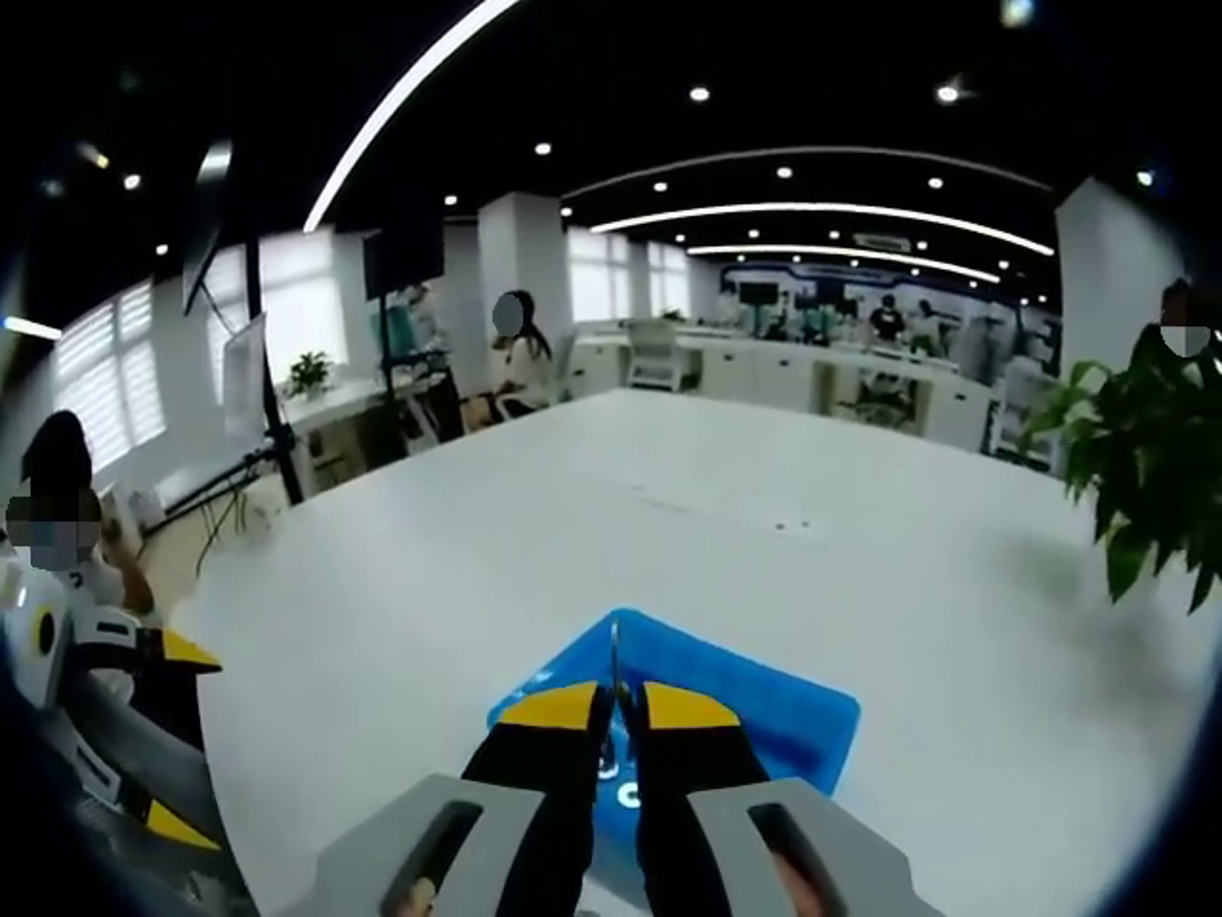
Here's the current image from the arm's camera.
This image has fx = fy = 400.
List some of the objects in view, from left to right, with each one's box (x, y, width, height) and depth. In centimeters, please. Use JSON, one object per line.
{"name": "white desk", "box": [281, 373, 152, 126], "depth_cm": 180.3}
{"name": "green leafy plant", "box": [290, 352, 40, 43], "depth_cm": 225.3}
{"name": "black monitor", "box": [363, 214, 82, 86], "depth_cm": 140.7}
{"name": "blue plastic tray", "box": [489, 608, 372, 242], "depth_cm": 19.1}
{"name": "white office chair", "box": [626, 319, 58, 73], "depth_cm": 289.8}
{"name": "black monitor", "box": [739, 283, 40, 23], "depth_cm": 486.2}
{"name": "black monitor", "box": [817, 277, 29, 29], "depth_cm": 457.2}

